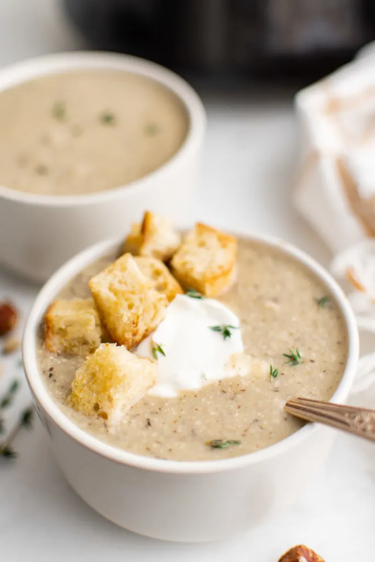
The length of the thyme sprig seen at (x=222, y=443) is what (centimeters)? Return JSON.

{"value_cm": 1.2}

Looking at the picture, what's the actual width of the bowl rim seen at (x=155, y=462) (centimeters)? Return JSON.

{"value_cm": 11.9}

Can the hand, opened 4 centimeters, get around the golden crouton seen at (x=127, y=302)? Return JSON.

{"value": true}

